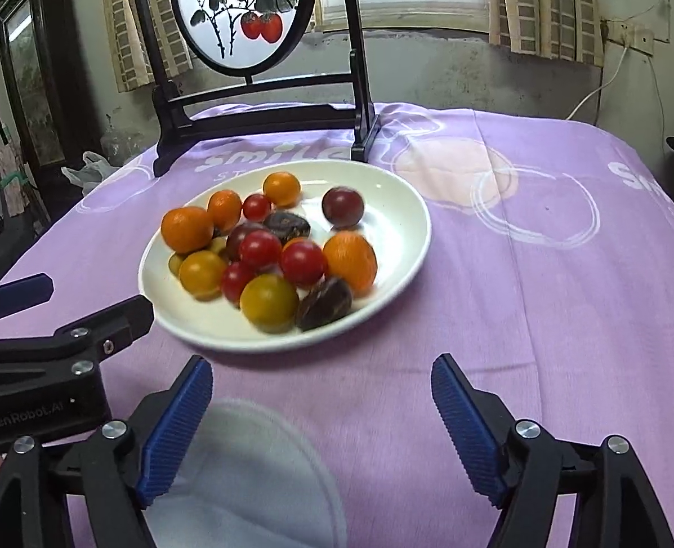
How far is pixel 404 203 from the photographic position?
311 millimetres

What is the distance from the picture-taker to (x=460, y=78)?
2.922 ft

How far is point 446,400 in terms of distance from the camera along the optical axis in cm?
10.3

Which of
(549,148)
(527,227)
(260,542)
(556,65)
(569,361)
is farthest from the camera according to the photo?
(556,65)

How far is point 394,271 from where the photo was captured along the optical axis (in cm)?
26.2

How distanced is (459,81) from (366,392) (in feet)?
3.349

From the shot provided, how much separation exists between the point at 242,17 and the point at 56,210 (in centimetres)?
174.9

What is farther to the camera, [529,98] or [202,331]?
[529,98]

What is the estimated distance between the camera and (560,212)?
0.992 ft

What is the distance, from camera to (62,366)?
0.255ft

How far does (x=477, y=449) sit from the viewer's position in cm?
7.7

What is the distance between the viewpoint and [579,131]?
1.408 feet

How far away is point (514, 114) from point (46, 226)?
2.260 metres

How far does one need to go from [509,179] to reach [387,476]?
0.334 m

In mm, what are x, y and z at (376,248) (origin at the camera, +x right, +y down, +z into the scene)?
(34, -22, 296)

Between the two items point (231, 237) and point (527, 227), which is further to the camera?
point (527, 227)

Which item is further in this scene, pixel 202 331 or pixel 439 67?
pixel 439 67

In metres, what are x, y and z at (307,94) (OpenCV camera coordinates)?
(-0.097, -0.611, 1.068)

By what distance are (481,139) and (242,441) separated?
451mm

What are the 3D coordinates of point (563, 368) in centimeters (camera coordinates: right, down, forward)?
(15.2, 6.3, 19.1)

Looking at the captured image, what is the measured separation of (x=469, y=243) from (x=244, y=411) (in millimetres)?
230

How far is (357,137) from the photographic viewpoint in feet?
1.401

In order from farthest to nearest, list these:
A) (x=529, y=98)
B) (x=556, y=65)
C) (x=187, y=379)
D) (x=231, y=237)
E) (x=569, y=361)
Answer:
(x=529, y=98)
(x=556, y=65)
(x=231, y=237)
(x=569, y=361)
(x=187, y=379)
